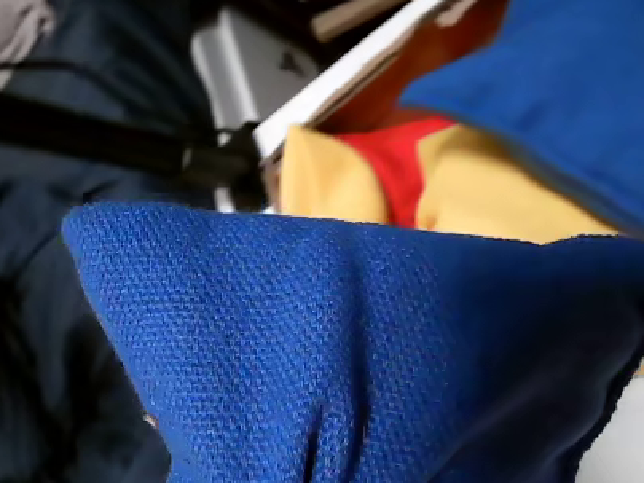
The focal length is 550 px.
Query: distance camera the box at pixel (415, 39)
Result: 24.3 cm
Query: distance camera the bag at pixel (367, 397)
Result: 7.0 cm
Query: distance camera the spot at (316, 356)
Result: 6.8 cm
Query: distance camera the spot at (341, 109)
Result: 27.1 cm
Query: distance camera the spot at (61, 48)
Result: 70.5 cm
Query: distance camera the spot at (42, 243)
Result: 57.8 cm
